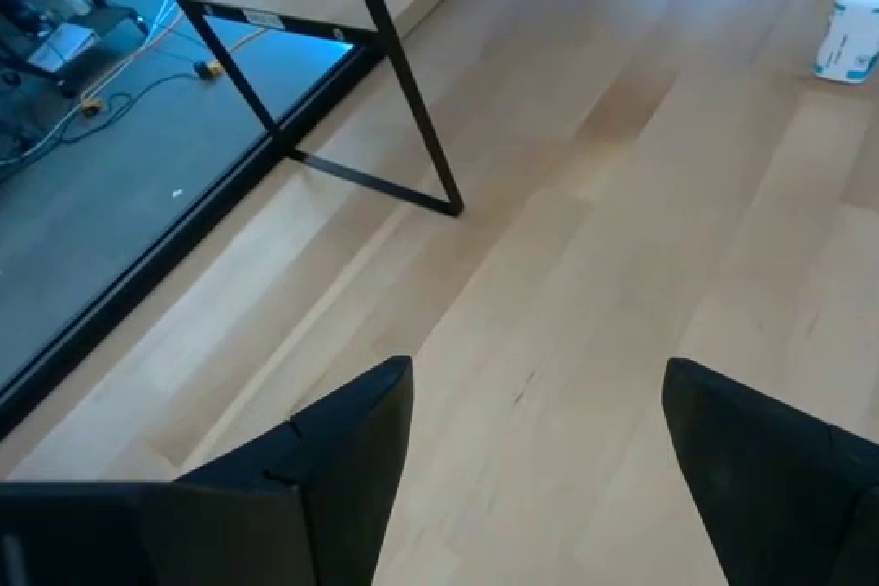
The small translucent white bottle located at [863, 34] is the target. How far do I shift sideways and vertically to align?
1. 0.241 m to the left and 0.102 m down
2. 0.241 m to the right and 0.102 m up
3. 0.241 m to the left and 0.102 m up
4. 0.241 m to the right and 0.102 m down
2

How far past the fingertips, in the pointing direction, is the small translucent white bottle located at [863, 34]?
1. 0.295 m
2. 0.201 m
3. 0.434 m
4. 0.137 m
1

